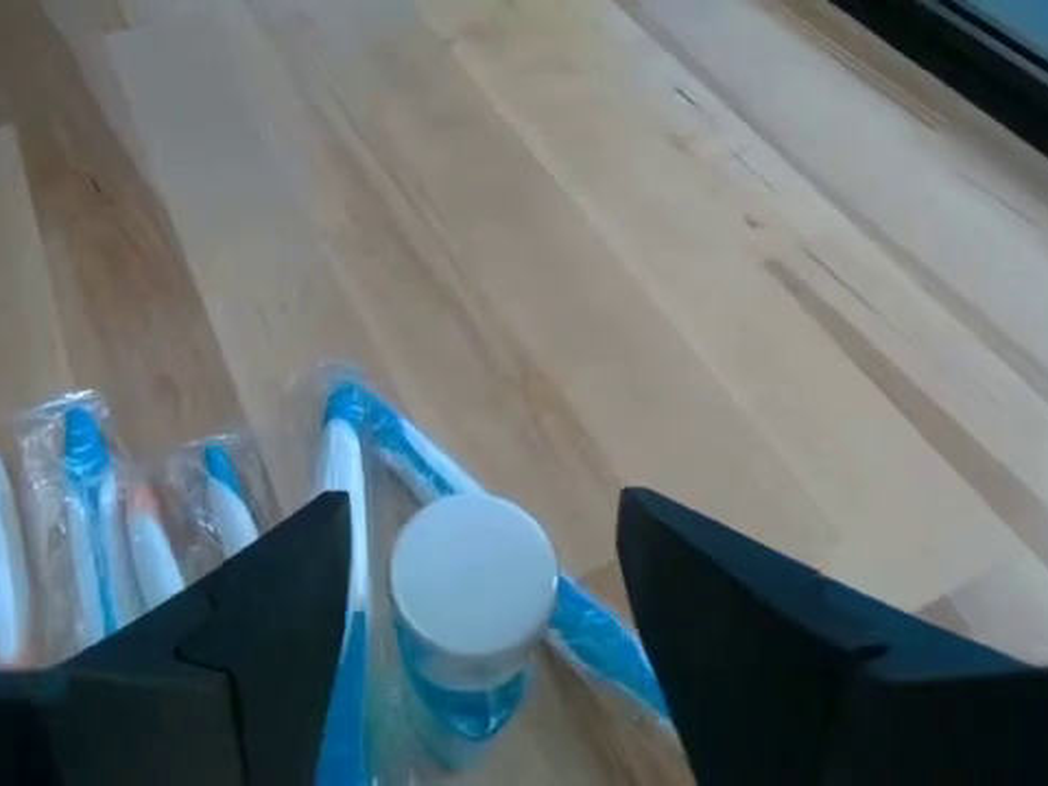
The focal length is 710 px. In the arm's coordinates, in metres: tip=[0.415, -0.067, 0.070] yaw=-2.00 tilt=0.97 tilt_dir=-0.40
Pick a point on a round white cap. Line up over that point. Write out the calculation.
Round white cap: pixel (474, 570)
Where the gripper would land: (484, 643)
Gap right in the image ≈ -0.004 m
Gap up in the image ≈ -0.015 m (measured parallel to the ground, though from here the point appears above the landing spot)
Image right, in the arm's axes = (cos(yaw), sin(yaw)) = (cos(-2.00), sin(-2.00)) = (-0.416, -0.909)
Image up, in the arm's axes = (-sin(yaw), cos(yaw)) = (0.909, -0.416)
Move = gap right × image right + gap up × image up = -0.004 × (-0.416, -0.909) + (-0.015) × (0.909, -0.416) = (-0.012, 0.010) m
Goal = tip + move = (0.415, -0.067) + (-0.012, 0.010) = (0.403, -0.057) m
Length of the move = √((-0.012)² + 0.010²) = 0.016 m
Lined up to begin with (within 0.02 m)? 0.016 < 0.02, so yes
